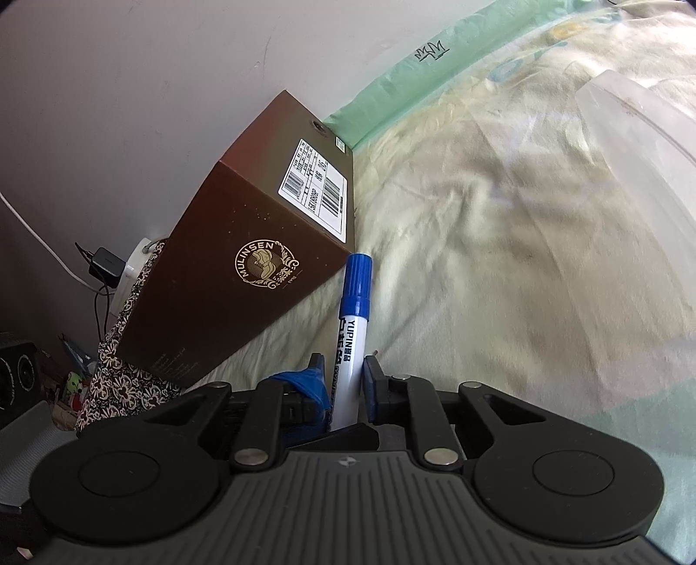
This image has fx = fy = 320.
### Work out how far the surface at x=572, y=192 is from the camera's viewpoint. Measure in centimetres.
That's 12.3cm.

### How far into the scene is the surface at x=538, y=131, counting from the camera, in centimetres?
Close to 15.2cm.

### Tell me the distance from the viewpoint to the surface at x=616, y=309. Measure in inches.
Around 3.4in.

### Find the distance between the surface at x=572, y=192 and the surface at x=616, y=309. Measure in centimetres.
approx 6.5cm

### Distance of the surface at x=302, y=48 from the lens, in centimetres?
Around 27.4cm.

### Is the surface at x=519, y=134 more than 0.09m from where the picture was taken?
yes

